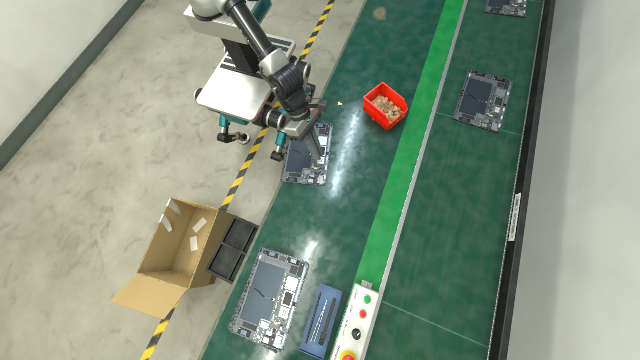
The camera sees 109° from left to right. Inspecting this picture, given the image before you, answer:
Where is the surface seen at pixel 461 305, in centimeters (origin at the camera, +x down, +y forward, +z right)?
(37.2, 68.5, 41.9)

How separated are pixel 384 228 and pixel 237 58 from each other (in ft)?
3.498

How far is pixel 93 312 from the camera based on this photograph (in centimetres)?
147.3

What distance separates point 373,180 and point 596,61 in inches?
39.99

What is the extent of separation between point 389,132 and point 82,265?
2.149 meters

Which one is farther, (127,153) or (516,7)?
(127,153)

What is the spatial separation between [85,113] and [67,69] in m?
0.459

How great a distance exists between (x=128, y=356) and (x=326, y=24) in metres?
2.848

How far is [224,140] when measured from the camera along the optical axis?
1546 mm

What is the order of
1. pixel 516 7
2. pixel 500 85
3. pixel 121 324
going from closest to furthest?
pixel 500 85 → pixel 516 7 → pixel 121 324

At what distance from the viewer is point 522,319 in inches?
32.86

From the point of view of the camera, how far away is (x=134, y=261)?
1557 millimetres

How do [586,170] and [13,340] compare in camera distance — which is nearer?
[586,170]

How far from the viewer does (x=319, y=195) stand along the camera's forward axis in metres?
0.824

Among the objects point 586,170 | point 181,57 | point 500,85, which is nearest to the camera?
point 586,170

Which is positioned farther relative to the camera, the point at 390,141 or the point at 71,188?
the point at 71,188

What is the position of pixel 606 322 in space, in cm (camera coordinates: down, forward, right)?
(36.3, 58.9, 73.1)

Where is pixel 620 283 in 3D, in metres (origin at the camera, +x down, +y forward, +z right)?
(0.264, 0.589, 0.766)

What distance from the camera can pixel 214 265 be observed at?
104.5cm

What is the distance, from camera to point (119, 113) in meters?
1.975

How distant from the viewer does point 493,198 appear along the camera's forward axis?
2.546 ft

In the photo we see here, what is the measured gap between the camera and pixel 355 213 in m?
0.794

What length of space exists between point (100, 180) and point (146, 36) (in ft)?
4.867
